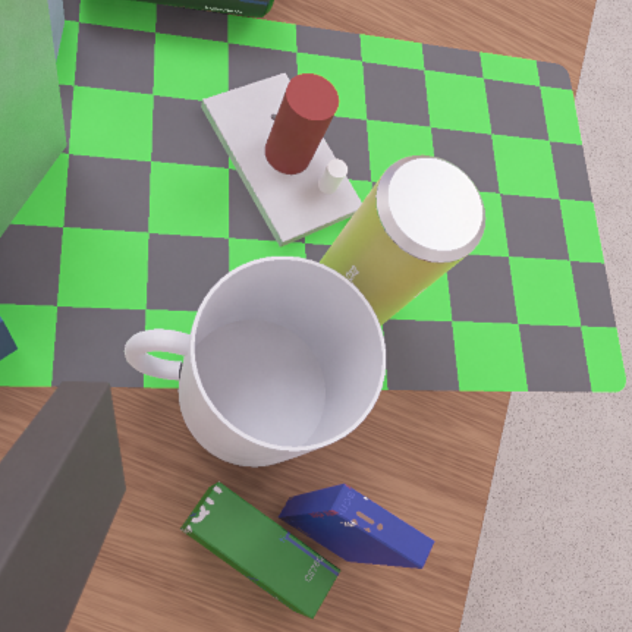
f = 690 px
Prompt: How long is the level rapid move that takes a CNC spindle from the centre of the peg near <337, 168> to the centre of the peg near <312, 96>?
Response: about 3.3 cm

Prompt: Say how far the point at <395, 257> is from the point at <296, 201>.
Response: about 13.9 cm

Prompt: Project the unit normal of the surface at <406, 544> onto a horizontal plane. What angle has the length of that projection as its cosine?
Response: about 89°

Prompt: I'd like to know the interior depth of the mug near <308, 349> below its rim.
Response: about 8.9 cm

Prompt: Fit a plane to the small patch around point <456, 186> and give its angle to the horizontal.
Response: about 0°

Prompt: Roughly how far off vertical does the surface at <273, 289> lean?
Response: about 1°

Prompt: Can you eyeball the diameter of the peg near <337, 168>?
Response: about 1.3 cm

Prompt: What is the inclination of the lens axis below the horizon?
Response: about 67°

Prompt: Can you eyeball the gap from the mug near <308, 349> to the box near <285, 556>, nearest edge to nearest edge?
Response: about 1.5 cm

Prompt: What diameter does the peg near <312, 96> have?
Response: about 3.1 cm

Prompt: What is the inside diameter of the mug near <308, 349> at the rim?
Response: about 8.7 cm

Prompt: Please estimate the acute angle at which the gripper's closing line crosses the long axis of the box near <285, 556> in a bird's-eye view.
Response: about 32°

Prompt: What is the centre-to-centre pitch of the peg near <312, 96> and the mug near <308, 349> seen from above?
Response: about 15.4 cm

